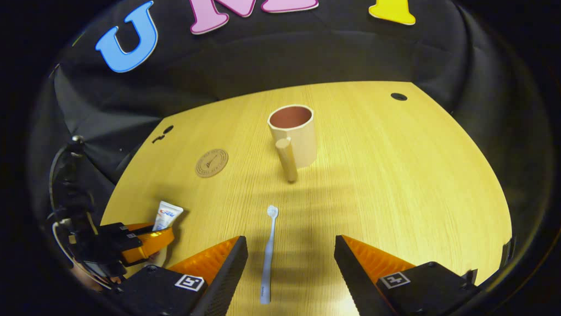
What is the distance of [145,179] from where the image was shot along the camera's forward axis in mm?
401

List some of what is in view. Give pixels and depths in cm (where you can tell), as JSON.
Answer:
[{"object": "toothbrush", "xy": [268, 251], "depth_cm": 22.1}, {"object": "coaster", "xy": [212, 163], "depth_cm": 38.3}, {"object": "wooden table", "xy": [402, 180], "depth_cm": 24.7}, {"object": "cup", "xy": [293, 136]}, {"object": "toothpaste", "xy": [167, 216], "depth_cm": 24.9}]

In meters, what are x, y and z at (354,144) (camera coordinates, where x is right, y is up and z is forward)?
(0.149, 0.032, 0.330)

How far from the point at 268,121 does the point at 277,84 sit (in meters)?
0.338

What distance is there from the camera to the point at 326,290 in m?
0.162

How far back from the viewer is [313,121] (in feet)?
0.877

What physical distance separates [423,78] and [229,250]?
2.596 ft

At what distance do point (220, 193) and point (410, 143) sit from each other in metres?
0.408

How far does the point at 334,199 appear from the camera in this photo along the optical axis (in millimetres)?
260

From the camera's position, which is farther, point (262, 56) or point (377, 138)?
point (262, 56)

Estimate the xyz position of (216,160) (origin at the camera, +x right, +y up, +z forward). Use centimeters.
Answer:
(-14.8, -0.5, 38.7)

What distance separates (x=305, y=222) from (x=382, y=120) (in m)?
0.319

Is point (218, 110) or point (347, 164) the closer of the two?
point (347, 164)

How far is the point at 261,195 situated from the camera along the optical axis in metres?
0.298

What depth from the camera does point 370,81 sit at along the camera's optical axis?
50.6 cm

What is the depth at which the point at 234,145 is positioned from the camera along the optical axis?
41.1 cm

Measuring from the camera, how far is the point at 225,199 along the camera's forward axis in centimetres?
30.9
